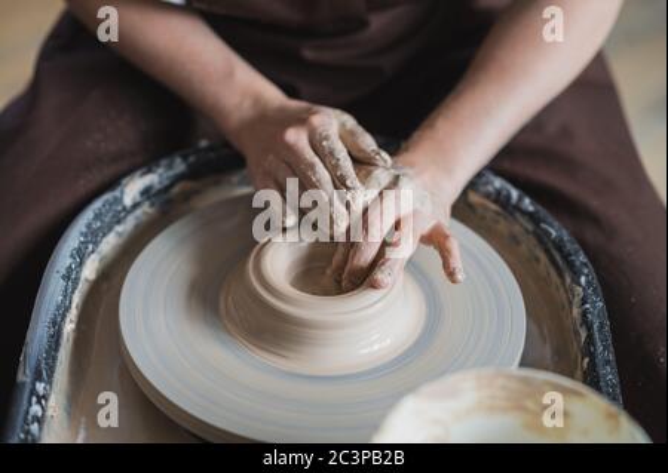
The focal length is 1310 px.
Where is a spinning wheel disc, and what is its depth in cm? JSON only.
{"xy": [266, 389], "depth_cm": 101.1}
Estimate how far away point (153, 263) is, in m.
1.11
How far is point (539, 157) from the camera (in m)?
1.25
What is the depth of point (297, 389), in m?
1.01
